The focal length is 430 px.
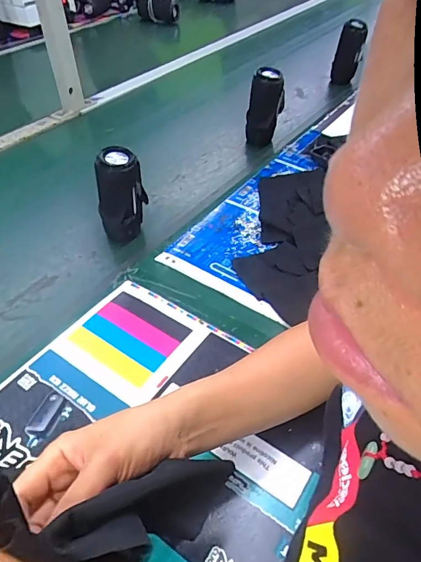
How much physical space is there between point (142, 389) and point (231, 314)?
0.501 ft

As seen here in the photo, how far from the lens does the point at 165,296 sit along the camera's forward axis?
60.2cm

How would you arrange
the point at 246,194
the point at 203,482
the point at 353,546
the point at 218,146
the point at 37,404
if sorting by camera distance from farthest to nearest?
the point at 218,146, the point at 246,194, the point at 37,404, the point at 203,482, the point at 353,546

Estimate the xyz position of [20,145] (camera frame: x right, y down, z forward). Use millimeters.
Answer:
(-416, -297, 939)

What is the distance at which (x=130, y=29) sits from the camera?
4.861 feet

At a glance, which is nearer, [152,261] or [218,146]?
[152,261]

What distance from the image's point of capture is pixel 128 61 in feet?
5.306

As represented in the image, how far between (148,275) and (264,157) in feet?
1.286

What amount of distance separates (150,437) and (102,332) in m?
0.278

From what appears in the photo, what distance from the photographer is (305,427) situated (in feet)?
1.492

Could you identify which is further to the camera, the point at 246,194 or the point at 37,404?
the point at 246,194

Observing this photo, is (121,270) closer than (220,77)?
Yes

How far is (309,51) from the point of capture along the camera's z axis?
122.0 cm

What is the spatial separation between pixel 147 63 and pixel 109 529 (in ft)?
5.741

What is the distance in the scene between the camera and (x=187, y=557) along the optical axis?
0.383m

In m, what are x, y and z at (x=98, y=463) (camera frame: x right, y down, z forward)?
(-0.073, 0.119, 0.280)

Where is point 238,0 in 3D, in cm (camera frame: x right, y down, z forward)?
(10.3, -101.7, 155.8)

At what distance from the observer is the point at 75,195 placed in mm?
819

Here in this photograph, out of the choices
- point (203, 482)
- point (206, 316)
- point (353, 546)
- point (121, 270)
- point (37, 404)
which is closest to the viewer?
point (353, 546)

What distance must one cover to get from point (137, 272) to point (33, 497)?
385 mm

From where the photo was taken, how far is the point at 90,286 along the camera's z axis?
63.2 cm

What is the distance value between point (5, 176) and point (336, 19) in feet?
3.763

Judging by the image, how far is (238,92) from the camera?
42.09 inches
